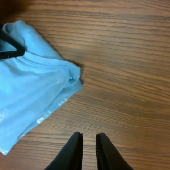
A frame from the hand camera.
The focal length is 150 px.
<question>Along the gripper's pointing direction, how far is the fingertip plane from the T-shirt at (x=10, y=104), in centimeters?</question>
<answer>The forward offset of the T-shirt at (x=10, y=104) from the gripper's fingertips along the gripper's axis is 18.2 cm.</answer>
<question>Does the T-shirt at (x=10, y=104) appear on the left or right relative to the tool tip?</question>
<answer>From the hand's current position, the T-shirt at (x=10, y=104) is to the left.</answer>
